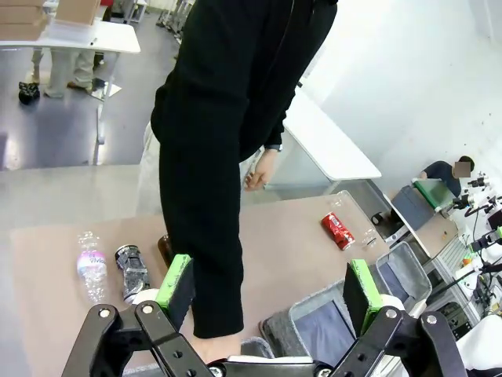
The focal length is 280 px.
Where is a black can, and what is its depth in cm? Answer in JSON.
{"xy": [132, 263], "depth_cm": 49.0}
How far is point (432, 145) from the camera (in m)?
2.877
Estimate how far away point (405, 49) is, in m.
2.462
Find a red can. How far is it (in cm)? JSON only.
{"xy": [339, 231], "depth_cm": 89.3}
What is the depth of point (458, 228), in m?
2.196
